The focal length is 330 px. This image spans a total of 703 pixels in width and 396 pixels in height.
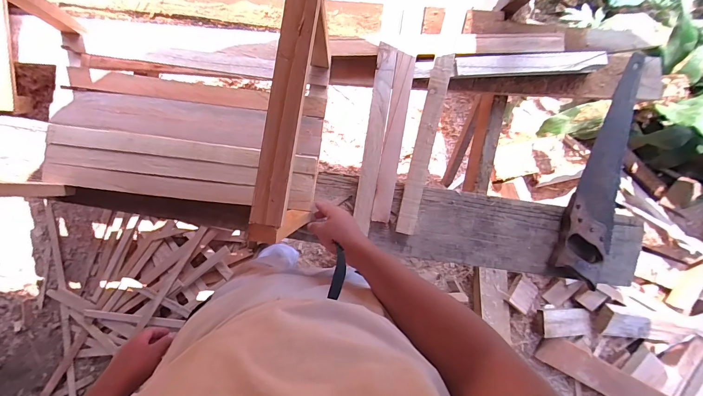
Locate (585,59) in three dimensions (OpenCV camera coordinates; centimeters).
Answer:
(47.9, -28.4, 68.4)

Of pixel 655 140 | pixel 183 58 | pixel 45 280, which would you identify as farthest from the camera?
pixel 45 280

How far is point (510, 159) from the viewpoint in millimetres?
1217

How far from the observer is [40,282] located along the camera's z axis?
129.9 centimetres

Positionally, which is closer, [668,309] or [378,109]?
[378,109]

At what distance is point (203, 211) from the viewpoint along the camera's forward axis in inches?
27.28

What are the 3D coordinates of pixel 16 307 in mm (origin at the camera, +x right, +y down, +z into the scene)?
(-1290, 424, 1286)

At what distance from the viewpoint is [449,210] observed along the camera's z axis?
2.329 feet

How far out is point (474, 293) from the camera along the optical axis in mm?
1297

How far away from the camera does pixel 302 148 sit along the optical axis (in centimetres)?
67.3

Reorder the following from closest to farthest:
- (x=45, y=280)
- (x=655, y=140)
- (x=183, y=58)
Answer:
(x=183, y=58)
(x=655, y=140)
(x=45, y=280)

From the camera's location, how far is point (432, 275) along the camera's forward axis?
1.33 meters

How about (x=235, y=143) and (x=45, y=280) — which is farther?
(x=45, y=280)

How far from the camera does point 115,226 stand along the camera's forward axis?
1.30 m

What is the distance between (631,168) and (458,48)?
1010 mm

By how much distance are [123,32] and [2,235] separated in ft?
3.97

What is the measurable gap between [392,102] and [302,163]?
0.723 ft

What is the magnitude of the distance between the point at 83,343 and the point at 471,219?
1.50 metres

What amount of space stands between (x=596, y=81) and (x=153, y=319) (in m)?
1.57

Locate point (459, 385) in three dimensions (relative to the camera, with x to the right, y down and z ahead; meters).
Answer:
(0.118, 0.205, 0.364)

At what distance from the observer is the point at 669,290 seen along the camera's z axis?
1.32 meters

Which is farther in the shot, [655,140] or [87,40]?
[655,140]

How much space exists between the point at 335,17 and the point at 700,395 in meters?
2.01
